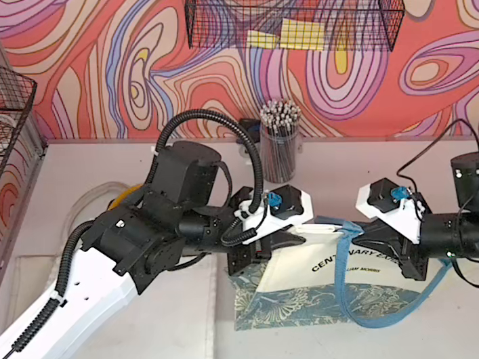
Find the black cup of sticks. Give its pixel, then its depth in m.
(281, 119), 1.017 m
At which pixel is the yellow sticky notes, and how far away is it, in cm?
(294, 34), 93.3 cm
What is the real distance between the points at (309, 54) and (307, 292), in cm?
55.7
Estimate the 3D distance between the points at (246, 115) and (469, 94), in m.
0.53
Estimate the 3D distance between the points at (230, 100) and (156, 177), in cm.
68.2
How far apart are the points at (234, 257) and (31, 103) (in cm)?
53.2
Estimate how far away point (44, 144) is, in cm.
124.6
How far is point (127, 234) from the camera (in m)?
0.50
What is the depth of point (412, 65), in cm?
111.9
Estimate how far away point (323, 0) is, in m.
1.00
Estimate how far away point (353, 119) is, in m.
1.23
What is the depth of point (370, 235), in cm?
66.5
